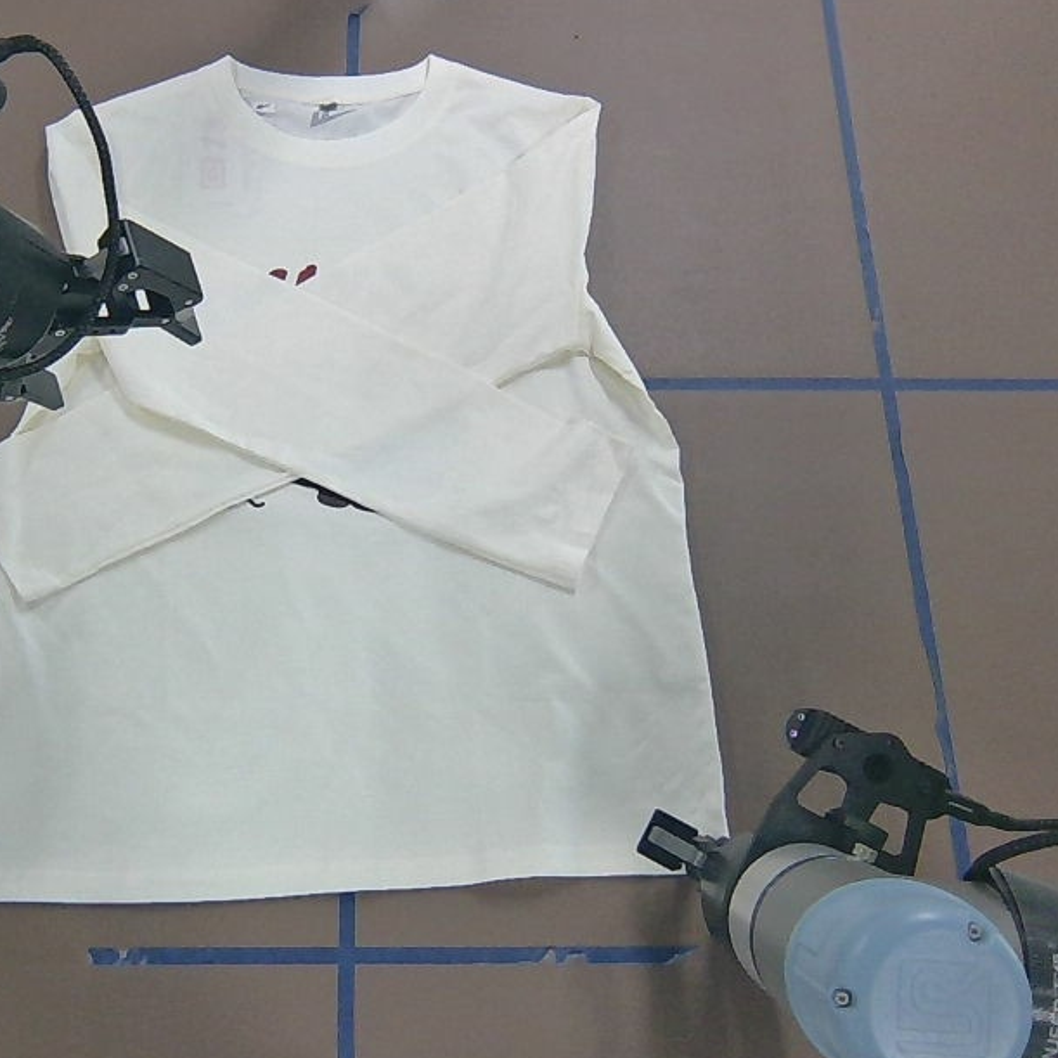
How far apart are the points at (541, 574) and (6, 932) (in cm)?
42.1
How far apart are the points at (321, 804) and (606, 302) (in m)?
0.43
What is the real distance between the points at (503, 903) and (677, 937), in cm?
11.2
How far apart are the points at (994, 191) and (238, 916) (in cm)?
80.4
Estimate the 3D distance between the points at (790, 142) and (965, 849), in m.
0.56
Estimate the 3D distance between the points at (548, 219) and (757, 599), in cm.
33.0
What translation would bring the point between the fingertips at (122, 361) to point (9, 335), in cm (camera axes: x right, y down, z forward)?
-2.1, 0.8, -13.8
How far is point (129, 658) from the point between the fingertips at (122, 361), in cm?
23.1
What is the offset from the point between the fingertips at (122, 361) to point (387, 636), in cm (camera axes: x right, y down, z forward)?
15.0, 16.8, 14.6
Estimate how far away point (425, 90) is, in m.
0.99
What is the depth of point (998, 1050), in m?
0.43
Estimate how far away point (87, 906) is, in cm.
76.4
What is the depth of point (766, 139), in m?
0.98
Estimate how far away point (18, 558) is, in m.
0.84
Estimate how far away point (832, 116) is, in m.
0.99
